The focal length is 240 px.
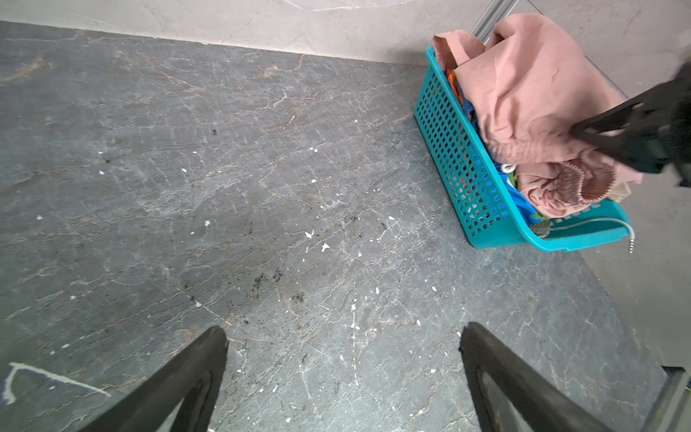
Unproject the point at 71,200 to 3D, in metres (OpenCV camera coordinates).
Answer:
(-0.261, -0.005, 0.230)

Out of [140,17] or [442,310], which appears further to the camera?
[140,17]

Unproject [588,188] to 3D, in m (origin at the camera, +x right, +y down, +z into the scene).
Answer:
(0.311, -0.021, 0.310)

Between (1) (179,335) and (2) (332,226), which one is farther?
(2) (332,226)

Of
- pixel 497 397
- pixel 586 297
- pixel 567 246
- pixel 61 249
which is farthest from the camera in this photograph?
pixel 586 297

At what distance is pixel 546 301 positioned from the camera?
15.10 inches

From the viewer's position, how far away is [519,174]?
0.349m

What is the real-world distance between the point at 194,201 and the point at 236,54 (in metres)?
0.259

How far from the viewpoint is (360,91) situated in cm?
46.5

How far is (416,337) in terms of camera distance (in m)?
0.285

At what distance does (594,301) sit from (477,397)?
0.524 metres

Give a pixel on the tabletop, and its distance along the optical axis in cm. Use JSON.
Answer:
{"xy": [187, 187], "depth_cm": 27.3}

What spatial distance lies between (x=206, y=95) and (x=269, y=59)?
13.6 cm

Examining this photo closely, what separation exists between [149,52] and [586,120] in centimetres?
57.4

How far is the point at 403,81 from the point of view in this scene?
0.535 m

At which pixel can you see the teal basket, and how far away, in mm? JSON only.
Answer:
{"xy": [448, 157], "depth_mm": 397}

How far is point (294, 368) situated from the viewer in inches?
9.09

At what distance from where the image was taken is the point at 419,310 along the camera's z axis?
0.303 meters

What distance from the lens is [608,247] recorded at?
47.9 centimetres
